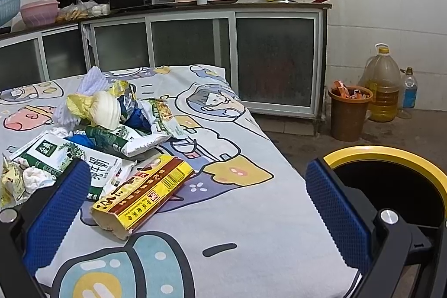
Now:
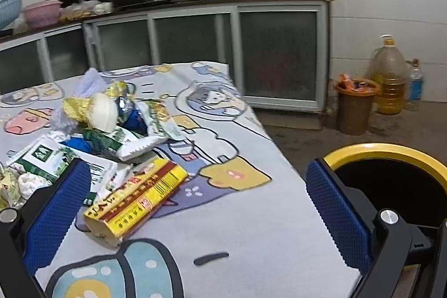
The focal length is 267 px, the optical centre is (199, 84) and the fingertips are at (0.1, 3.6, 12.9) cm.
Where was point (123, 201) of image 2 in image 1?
[131, 195]
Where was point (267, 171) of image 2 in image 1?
[269, 169]
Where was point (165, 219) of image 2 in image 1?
[172, 214]
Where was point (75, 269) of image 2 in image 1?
[84, 262]
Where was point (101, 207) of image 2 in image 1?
[109, 201]
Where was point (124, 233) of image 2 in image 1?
[133, 225]
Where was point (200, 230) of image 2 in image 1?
[207, 223]
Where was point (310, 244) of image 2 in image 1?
[313, 240]
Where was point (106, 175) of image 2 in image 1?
[111, 171]
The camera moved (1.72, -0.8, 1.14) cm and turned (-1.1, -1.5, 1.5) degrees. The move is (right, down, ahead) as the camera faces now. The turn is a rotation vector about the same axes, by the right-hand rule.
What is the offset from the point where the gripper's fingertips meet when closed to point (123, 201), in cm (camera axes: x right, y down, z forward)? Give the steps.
Same point in image 1: (131, 195)
Lens distortion: too large to triangulate
Depth by eye ≈ 24.1 cm
Right of the camera ≈ -7.6 cm
Down from the camera ≈ 11.8 cm
Offset = (right, down, depth) − fingertips = (-7.6, 11.8, 24.1) − (0.1, 3.6, 12.9) = (-7.7, 8.2, 11.2) cm
Between the fingers? no
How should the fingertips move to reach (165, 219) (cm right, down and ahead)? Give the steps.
Same point in image 1: (172, 214)
Lens distortion: noticeable, but triangulation still works here
With the camera's turn undone = (172, 214) rotated by (1.1, 1.5, -1.5) degrees = (183, 208)
Parallax in x = 183 − 165 = 18 px
Pixels from centre = 183 − 199 = -16 px
Depth = (focal length × move right − pixels from centre × move ahead) / parallax = (267 × 1.72 − (-16) × 1.14) / 18 = (459.24 − (-18.24)) / 18 = 477.48 / 18 = 26.5 cm
Right of the camera ≈ -3.7 cm
Down from the camera ≈ 15.0 cm
Offset = (right, down, depth) − fingertips = (-3.7, 15.0, 26.5) − (0.1, 3.6, 12.9) = (-3.8, 11.4, 13.6) cm
Between the fingers? no
